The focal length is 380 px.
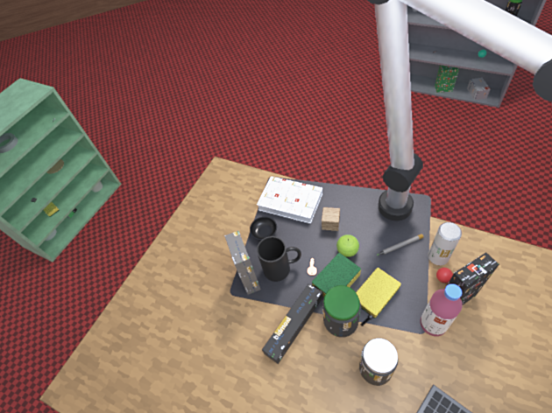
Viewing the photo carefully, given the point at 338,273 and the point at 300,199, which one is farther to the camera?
the point at 300,199

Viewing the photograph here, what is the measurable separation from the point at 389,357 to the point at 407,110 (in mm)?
528

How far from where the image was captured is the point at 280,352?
0.89m

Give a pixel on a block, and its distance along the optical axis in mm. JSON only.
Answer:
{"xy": [330, 219], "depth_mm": 1079}

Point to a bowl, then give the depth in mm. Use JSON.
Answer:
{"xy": [263, 227], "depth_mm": 1142}

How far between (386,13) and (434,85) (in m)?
1.94

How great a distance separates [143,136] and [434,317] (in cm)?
215.5

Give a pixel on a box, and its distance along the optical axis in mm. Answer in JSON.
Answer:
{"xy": [293, 324], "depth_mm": 924}

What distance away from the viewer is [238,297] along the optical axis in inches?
40.30

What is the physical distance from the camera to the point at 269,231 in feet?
3.71

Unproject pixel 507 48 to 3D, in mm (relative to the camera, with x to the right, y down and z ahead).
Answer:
(373, -255, 617)

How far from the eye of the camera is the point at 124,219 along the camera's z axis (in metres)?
2.09

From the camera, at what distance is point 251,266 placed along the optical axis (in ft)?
3.01

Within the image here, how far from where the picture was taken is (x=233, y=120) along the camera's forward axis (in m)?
2.47

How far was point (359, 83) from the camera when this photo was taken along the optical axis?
2531mm

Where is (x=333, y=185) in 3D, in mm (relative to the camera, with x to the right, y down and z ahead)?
(182, -65, 1209)

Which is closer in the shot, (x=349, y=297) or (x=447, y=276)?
(x=349, y=297)

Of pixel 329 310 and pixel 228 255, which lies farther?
pixel 228 255

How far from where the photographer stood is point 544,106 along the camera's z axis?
2.21m

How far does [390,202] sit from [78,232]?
67.72 inches
